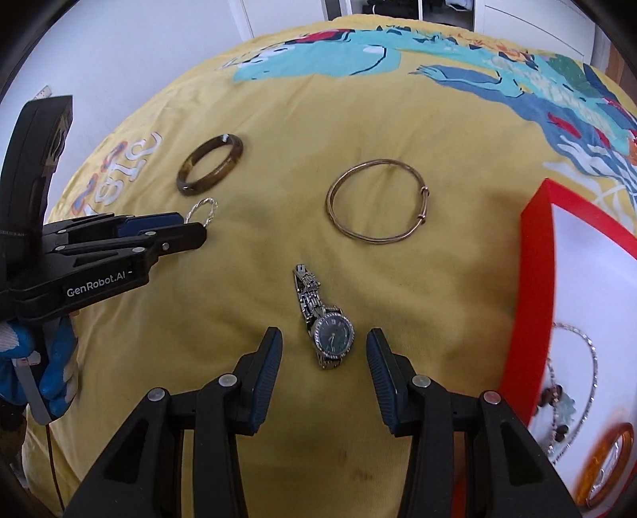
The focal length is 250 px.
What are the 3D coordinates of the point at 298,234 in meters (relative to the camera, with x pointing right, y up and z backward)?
(-0.016, 0.023, -0.150)

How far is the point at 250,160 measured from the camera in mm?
188

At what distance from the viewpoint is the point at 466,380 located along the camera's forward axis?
0.312 feet

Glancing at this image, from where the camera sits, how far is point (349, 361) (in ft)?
0.37

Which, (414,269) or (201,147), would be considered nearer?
(414,269)

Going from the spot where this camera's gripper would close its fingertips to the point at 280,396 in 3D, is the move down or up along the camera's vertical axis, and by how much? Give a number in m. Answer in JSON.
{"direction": "down", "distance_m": 0.025}

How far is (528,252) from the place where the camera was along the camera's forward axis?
102mm

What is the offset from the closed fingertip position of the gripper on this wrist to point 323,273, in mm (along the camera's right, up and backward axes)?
(-2, 36, -8)

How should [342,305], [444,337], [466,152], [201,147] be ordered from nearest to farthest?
[444,337] < [342,305] < [466,152] < [201,147]

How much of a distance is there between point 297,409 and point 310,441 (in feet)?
0.06

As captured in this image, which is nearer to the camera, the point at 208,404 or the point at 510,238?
the point at 208,404

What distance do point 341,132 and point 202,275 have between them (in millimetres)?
158

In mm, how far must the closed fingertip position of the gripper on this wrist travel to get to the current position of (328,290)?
27

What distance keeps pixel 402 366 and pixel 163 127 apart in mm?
439

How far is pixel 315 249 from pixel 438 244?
0.235 feet

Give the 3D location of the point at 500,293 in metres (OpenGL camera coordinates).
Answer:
(0.096, -0.011, -0.109)

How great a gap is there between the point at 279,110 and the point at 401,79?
15.7 cm

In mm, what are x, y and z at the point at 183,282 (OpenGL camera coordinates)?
(-94, -7, -145)

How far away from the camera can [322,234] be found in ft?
0.49

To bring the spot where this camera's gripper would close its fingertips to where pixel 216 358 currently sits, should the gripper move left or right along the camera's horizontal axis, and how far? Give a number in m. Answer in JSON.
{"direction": "left", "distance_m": 0.060}

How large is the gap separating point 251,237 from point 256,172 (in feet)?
0.21

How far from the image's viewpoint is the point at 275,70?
0.982 ft

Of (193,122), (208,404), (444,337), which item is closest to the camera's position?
(208,404)

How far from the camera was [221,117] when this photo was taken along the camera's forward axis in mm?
242

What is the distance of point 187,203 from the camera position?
0.18 meters

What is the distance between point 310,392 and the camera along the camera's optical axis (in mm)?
108

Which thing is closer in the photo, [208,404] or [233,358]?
[208,404]
